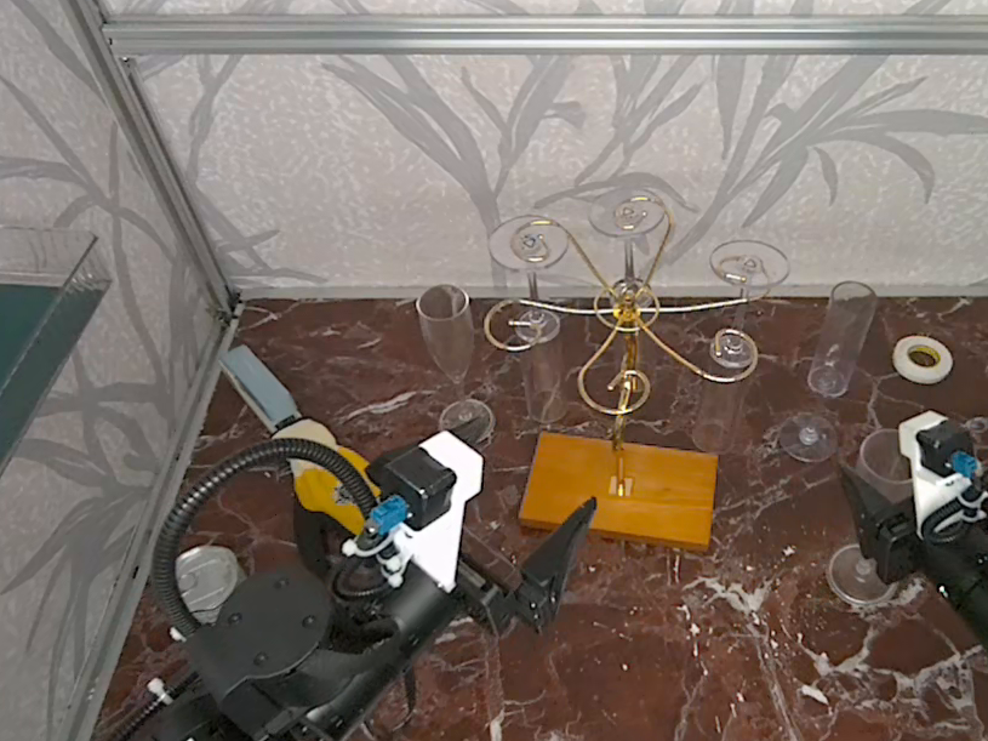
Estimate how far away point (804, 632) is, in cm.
92.7
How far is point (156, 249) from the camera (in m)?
1.127
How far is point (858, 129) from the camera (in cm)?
109.3
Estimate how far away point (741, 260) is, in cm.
80.3
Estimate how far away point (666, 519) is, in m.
0.994
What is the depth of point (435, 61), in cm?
101.4
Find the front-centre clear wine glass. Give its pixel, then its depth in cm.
(849, 306), 91.5 cm
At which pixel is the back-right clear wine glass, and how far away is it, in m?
(749, 267), 0.802 m
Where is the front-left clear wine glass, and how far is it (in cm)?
(446, 311), 94.2 cm
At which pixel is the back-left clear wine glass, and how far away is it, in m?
(530, 245), 0.801 m
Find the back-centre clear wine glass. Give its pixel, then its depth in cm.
(635, 217), 82.6 cm
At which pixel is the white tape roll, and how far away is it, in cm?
(919, 359), 115.9 cm
